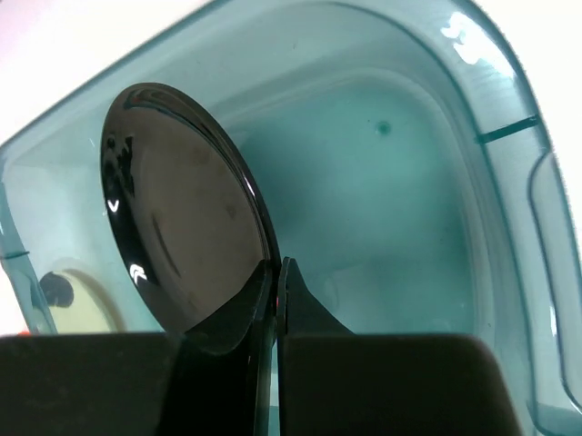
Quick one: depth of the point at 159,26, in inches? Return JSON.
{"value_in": 10.1}
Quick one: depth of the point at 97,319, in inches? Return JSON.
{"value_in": 15.3}
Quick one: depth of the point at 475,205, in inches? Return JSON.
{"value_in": 7.3}
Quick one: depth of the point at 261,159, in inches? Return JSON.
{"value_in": 9.5}
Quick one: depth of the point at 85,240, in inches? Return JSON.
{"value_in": 14.6}
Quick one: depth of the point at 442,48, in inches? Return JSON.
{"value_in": 6.9}
